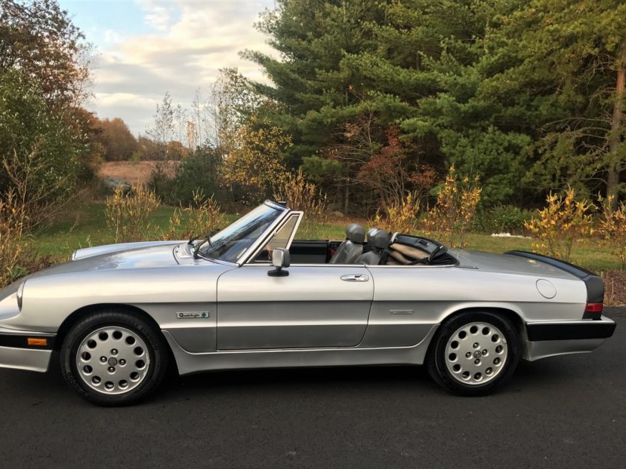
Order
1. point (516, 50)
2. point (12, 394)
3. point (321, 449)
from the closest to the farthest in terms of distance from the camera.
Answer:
point (321, 449) → point (12, 394) → point (516, 50)

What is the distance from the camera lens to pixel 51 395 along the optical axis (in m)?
3.48

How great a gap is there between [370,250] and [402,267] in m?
0.57

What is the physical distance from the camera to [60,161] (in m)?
16.6

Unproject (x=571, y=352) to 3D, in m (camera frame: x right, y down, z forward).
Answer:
(1.90, 0.87, 3.81)

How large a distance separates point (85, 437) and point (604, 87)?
853 inches

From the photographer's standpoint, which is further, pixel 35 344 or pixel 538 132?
pixel 538 132

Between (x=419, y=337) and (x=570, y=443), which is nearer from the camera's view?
(x=570, y=443)

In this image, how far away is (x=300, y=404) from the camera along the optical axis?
136 inches

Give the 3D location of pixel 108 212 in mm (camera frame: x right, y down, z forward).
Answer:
(-3521, -384, 8667)

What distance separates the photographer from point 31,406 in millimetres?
3297

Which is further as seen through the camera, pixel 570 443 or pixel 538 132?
pixel 538 132

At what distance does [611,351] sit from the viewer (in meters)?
4.88

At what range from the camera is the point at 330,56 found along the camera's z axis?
2411 cm

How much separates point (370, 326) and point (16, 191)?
48.2 feet

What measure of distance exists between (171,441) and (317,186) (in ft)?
83.6

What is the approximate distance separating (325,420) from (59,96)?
28.5 m

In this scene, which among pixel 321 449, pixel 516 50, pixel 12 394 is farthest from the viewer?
pixel 516 50

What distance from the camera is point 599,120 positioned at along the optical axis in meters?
19.4

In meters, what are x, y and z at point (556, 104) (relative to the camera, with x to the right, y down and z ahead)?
(9.46, -5.07, 20.13)

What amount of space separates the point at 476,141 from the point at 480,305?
18676 millimetres

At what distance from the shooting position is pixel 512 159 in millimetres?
20900

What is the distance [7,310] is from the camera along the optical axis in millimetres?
3294
